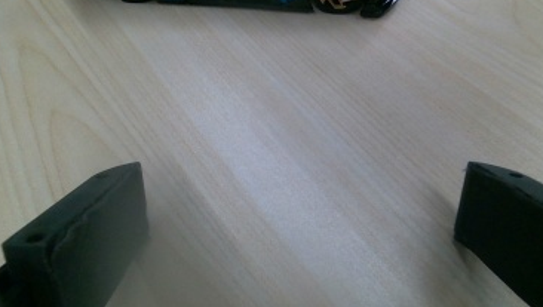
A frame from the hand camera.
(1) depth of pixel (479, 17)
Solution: 13.8 centimetres
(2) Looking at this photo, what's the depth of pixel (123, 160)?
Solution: 10.9 centimetres
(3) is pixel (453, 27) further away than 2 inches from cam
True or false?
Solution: True
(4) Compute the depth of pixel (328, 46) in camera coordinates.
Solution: 13.1 centimetres
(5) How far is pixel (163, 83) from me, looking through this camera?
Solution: 12.4 centimetres
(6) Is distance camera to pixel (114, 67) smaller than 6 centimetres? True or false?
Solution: False
